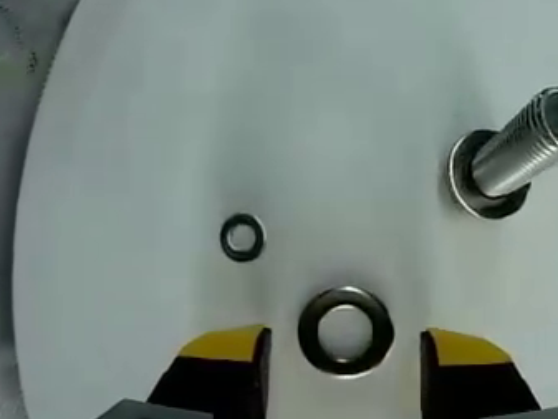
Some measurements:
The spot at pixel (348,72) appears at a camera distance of 142 mm.
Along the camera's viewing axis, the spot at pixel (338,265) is 129 mm out.
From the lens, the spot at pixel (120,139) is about 158 mm away.
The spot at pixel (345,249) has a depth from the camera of 129 mm.
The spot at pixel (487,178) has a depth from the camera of 102 mm.
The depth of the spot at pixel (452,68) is 133 mm.
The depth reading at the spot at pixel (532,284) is 112 mm.
